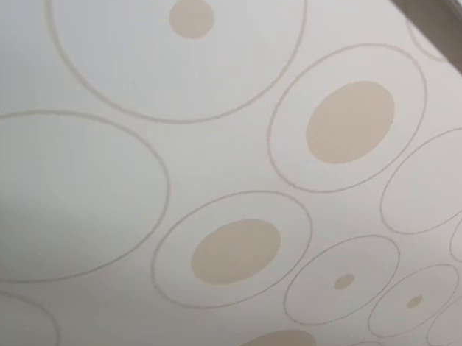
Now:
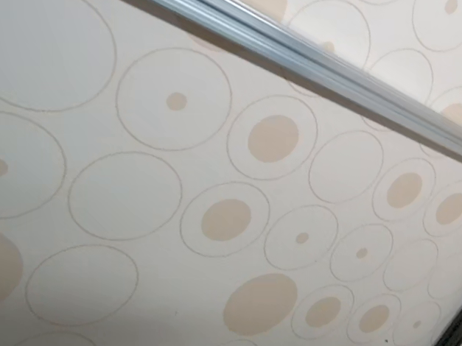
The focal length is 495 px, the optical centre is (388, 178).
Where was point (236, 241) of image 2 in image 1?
[246, 285]
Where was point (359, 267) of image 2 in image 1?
[405, 320]
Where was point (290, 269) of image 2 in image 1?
[315, 324]
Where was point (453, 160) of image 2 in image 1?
out of view
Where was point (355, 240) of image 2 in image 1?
[413, 285]
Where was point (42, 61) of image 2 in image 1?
out of view
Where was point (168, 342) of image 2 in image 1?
out of view
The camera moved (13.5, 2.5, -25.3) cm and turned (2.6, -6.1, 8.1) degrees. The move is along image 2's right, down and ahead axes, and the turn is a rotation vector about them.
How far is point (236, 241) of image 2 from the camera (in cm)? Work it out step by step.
In image 1: (246, 285)
Lens distortion: small, but non-square pixels can throw off triangulation
Estimated depth: about 61.0 cm
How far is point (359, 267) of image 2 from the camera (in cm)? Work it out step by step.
In image 1: (405, 320)
Lens distortion: small, but non-square pixels can throw off triangulation
Estimated depth: about 75.1 cm
